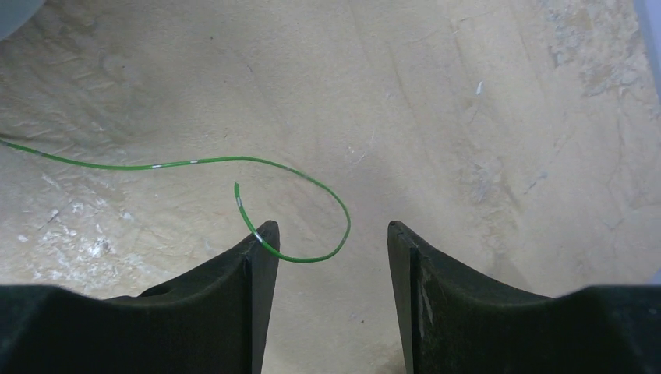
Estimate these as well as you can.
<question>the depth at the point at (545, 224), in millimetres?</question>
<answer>approx. 263 millimetres</answer>
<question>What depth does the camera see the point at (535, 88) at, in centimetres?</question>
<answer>approx. 22.8 centimetres</answer>
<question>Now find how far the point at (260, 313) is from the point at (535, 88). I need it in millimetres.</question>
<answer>approx. 227 millimetres</answer>
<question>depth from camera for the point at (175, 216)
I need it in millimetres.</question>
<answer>approx. 165 millimetres</answer>
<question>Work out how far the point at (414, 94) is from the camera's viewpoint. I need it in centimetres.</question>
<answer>approx. 19.7 centimetres</answer>
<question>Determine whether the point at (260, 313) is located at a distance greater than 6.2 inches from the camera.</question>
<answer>no</answer>
